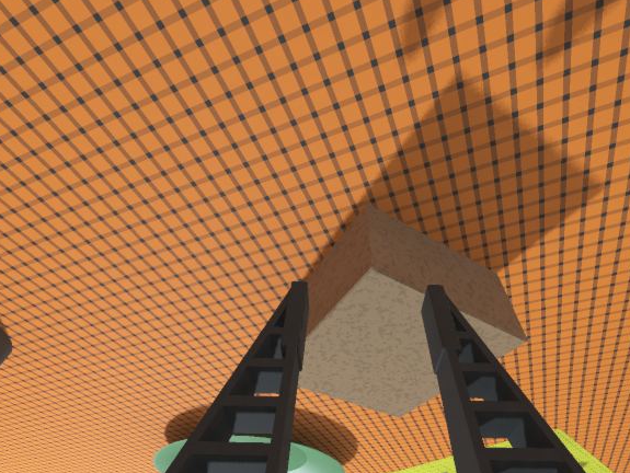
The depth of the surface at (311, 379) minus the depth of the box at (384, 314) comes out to 40 millimeters.
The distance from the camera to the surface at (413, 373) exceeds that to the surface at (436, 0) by 63 millimeters.
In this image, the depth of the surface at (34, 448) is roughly 419 millimeters.
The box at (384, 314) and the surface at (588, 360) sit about 209 millimeters from each other.
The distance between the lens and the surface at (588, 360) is 242 millimeters.
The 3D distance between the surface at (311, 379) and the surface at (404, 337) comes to 63 millimeters.
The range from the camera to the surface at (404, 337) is 162 millimeters.
